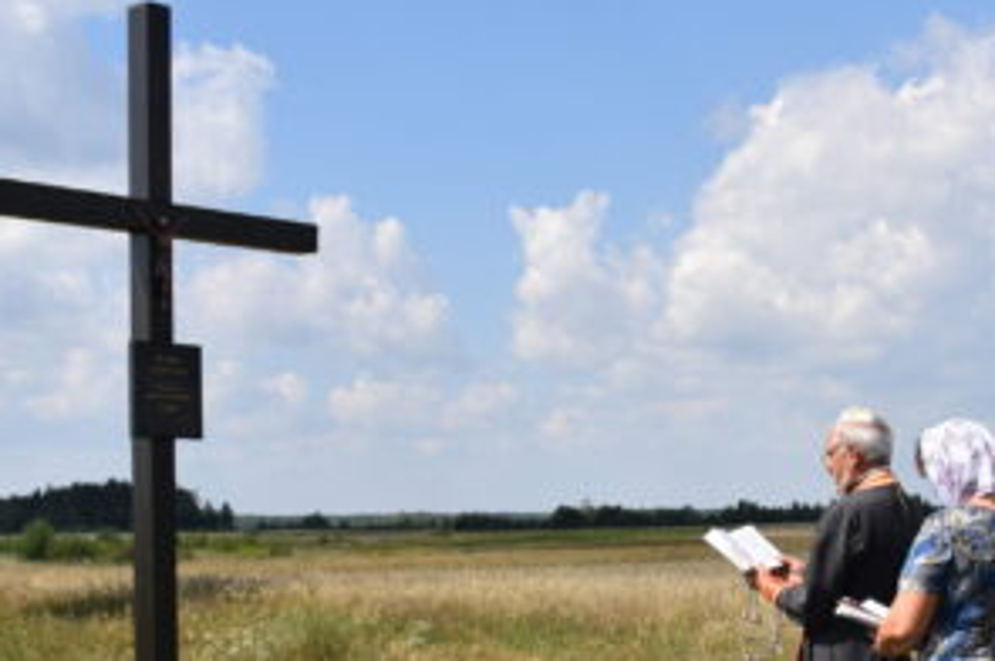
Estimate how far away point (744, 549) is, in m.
6.725
